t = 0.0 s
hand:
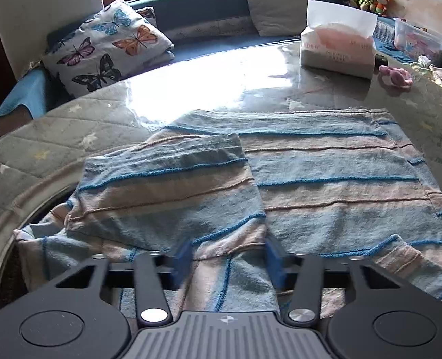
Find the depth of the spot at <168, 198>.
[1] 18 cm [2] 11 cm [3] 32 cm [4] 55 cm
1
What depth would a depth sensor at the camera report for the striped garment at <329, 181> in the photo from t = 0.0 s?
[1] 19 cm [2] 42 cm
1
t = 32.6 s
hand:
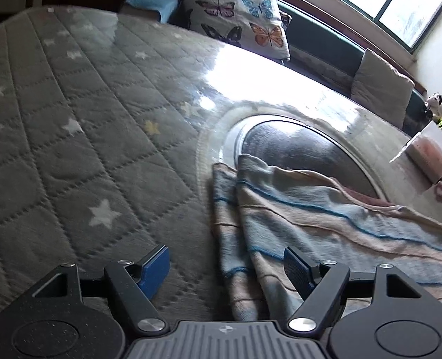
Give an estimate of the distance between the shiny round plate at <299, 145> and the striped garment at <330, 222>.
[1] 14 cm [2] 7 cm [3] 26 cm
1
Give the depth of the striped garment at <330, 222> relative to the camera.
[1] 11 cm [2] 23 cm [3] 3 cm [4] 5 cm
2
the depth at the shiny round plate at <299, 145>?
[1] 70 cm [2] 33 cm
2
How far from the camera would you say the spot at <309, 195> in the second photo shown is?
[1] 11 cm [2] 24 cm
2
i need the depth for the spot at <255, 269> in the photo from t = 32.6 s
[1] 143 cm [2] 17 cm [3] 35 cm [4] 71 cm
2
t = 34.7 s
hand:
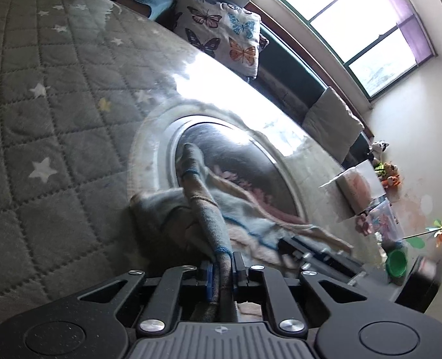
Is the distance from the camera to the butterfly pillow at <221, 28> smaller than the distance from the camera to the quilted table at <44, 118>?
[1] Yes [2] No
2
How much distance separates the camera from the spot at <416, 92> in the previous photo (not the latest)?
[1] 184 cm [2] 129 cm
1
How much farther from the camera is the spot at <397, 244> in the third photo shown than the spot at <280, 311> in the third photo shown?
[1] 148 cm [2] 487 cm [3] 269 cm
1
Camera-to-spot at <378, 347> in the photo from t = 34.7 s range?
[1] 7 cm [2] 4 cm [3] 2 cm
2
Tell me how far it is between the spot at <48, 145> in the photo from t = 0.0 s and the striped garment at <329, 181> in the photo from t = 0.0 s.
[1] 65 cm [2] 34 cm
2
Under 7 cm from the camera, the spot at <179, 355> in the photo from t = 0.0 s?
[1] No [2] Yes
2
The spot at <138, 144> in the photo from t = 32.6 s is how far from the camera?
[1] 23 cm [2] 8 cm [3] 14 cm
1
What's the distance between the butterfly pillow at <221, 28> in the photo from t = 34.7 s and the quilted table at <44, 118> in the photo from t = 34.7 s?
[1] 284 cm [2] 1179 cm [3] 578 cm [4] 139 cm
4
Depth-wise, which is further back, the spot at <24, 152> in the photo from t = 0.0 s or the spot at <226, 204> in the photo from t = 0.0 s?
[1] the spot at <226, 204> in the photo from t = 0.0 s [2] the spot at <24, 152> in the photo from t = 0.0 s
2
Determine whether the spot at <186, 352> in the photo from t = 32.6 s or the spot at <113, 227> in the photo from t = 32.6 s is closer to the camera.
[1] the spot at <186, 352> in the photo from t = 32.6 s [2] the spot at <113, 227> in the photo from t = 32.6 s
1
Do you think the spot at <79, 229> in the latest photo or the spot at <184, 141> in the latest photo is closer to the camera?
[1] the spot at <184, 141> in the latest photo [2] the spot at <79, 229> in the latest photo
2
